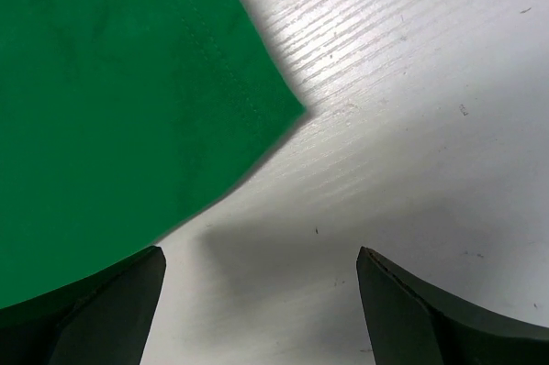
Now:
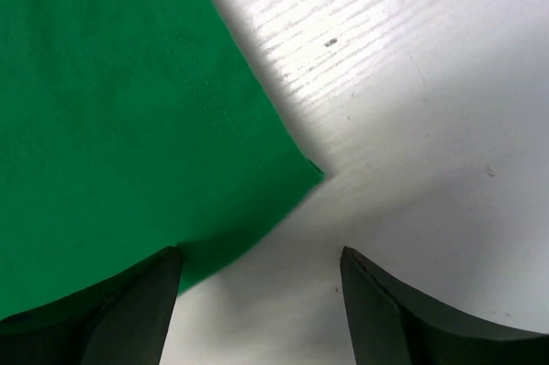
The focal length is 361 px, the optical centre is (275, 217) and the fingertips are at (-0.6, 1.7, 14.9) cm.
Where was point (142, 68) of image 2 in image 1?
[135, 0]
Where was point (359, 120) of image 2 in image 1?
[342, 58]
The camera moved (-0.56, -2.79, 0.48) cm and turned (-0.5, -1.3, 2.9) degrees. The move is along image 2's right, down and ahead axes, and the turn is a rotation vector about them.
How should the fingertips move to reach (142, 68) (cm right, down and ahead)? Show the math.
In image 1: (135, 0)
Lens distortion: small
Without the rotation = (135, 0) rotated by (0.5, 1.3, -2.9) degrees = (133, 5)
Shift in y = 5 - 68 = -63 px
Pixels from centre = 5 - 217 = -212 px
Depth = (focal length · move down - pixels from centre · move ahead) / shift = (361 · (-2.79) - (-212) · 0.48) / (-63) = (-1007.19 - (-101.76)) / (-63) = -905.43 / (-63) = 14.4 cm
Right of the camera = (x - centre x) · depth / focal length = (142 - 275) · 14.4 / 361 = -5.3 cm
Down from the camera = (y - centre y) · depth / focal length = (68 - 217) · 14.4 / 361 = -5.9 cm
Offset = (right, down, depth) - fingertips = (-5.3, -5.9, 14.4) - (-0.6, 1.7, 14.9) = (-4.7, -7.6, -0.5) cm
Between the fingers? no
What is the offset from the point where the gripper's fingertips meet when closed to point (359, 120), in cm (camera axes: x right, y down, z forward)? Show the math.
In image 1: (342, 58)
Lens distortion: small
Without the rotation = (342, 58) rotated by (0.5, 1.3, -2.9) degrees = (342, 50)
Shift in y = 50 - 120 = -70 px
Pixels from centre = 50 - 217 = -167 px
Depth = (focal length · move down - pixels from centre · move ahead) / shift = (361 · (-2.79) - (-167) · 0.48) / (-70) = (-1007.19 - (-80.16)) / (-70) = -927.03 / (-70) = 13.2 cm
Right of the camera = (x - centre x) · depth / focal length = (359 - 275) · 13.2 / 361 = 3.1 cm
Down from the camera = (y - centre y) · depth / focal length = (120 - 217) · 13.2 / 361 = -3.5 cm
Offset = (right, down, depth) - fingertips = (3.1, -3.5, 13.2) - (-0.6, 1.7, 14.9) = (3.7, -5.2, -1.7) cm
Between the fingers? no
